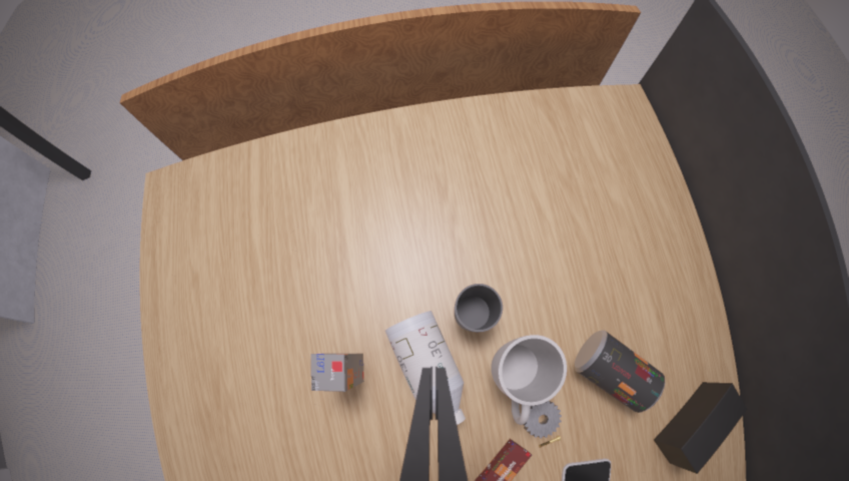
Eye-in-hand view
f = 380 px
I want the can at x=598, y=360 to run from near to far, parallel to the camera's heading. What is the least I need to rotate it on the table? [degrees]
Around 53°.

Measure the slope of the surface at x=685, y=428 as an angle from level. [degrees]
Around 90°.

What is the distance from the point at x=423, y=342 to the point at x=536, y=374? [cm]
Around 16.7 centimetres.

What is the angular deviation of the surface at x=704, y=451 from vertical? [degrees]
Around 90°.

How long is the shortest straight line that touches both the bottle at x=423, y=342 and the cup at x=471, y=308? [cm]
Around 2.3 centimetres.

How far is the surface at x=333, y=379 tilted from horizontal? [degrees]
Around 0°.

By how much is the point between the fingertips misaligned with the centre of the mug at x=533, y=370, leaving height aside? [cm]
Around 11.7 centimetres.

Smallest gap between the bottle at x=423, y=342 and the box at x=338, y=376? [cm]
Around 4.1 centimetres.

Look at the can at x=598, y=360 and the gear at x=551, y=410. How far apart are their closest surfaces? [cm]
Around 5.1 centimetres.

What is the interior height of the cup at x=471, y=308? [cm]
Around 6.5 centimetres.

